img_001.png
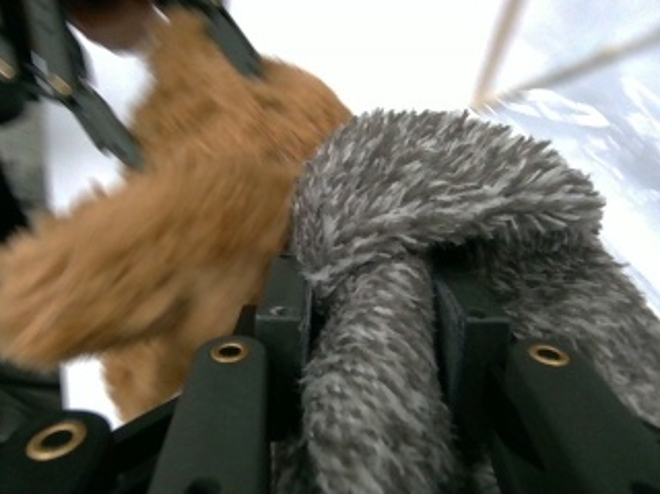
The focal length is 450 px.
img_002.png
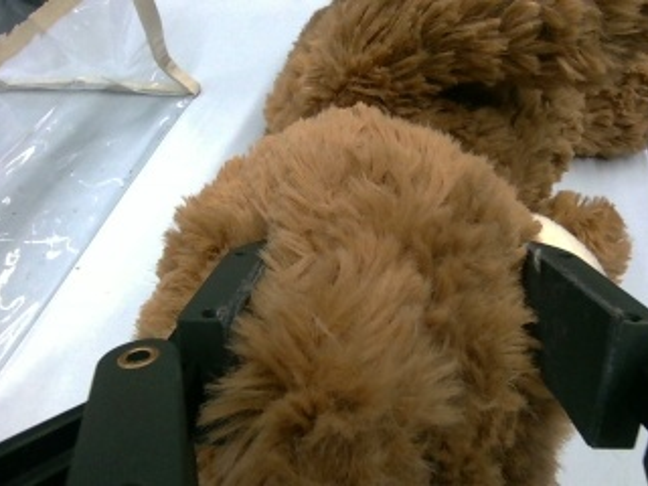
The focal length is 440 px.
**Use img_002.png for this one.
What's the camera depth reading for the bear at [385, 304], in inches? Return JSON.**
{"answer_in": 3.2}

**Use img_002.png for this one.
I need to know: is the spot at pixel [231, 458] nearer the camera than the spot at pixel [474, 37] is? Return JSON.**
{"answer": true}

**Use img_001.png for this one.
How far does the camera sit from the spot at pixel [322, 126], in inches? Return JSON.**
{"answer_in": 7.3}

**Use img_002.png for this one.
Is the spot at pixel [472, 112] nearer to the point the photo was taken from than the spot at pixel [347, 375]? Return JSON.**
{"answer": false}

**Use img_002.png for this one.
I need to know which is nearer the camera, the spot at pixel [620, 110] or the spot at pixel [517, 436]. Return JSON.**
{"answer": "spot at pixel [517, 436]"}

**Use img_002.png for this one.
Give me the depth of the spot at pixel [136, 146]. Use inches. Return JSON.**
{"answer_in": 12.1}

